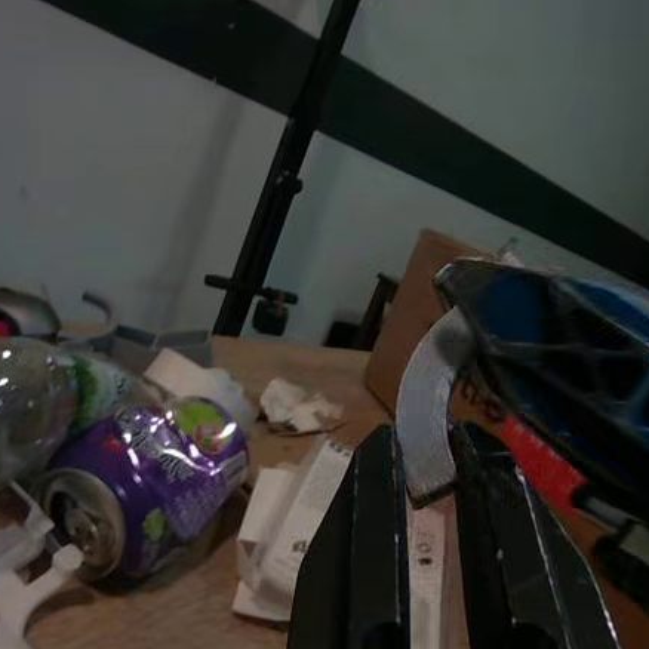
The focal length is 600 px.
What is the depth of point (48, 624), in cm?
22.8
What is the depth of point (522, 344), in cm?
10.8
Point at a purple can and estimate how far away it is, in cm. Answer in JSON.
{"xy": [148, 488], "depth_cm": 25.4}
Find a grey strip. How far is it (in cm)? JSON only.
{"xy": [428, 408], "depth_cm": 10.4}
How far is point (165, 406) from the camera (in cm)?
30.0
